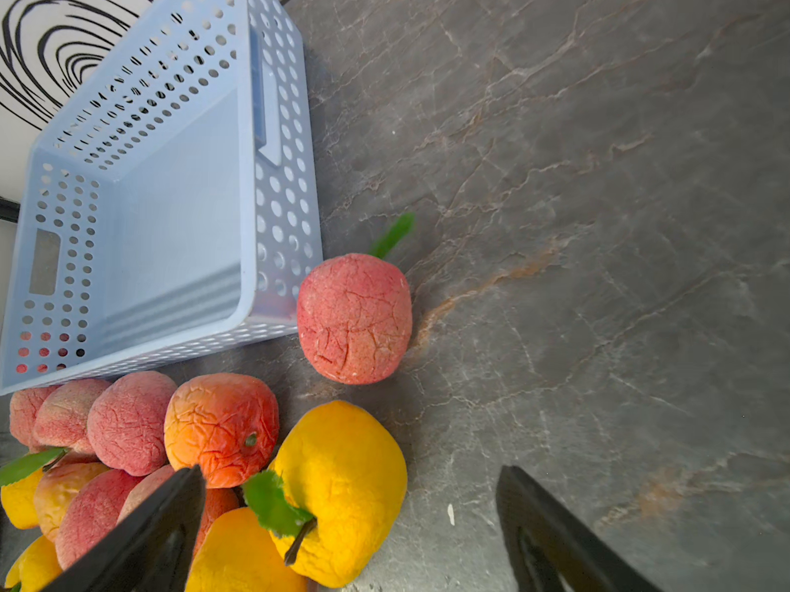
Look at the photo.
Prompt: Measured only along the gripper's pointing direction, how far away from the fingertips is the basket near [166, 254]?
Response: 25.3 cm

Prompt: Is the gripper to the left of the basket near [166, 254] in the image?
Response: no

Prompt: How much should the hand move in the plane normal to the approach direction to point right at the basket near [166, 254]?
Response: left by 18.8 cm, down by 3.0 cm

